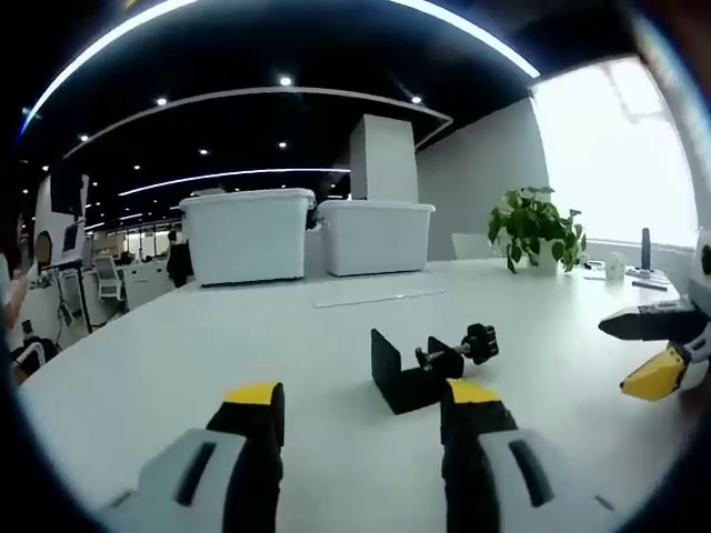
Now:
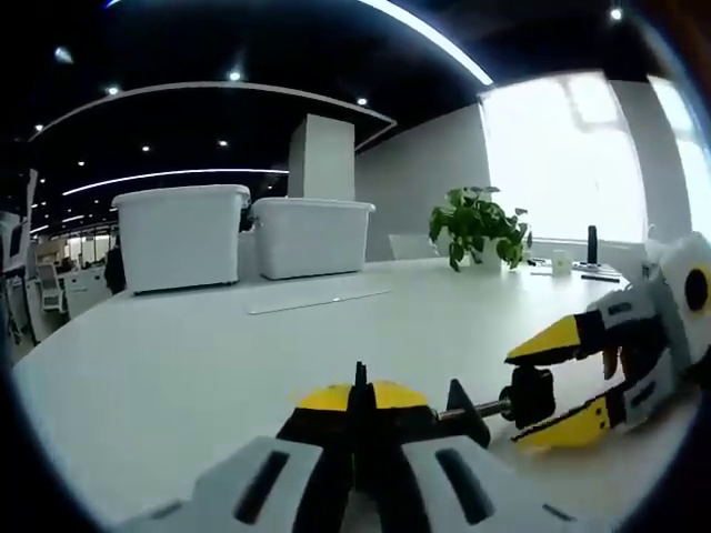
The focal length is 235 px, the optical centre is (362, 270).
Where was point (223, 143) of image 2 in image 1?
[282, 145]
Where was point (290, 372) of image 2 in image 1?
[354, 357]
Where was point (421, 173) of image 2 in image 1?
[481, 171]
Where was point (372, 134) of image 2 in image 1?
[430, 132]
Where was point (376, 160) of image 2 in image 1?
[435, 158]
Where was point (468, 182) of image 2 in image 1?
[525, 182]
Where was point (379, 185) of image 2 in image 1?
[439, 184]
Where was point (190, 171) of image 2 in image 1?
[250, 172]
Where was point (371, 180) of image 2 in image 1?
[431, 178]
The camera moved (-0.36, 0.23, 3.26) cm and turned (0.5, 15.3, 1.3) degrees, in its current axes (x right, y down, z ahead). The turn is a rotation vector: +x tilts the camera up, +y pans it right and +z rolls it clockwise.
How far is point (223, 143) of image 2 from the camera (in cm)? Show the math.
In image 1: (282, 145)
Lens distortion: too large to triangulate
Depth ≈ 328.3 cm
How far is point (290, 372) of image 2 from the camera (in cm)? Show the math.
In image 1: (354, 357)
Lens distortion: too large to triangulate
Depth ≈ 18.2 cm
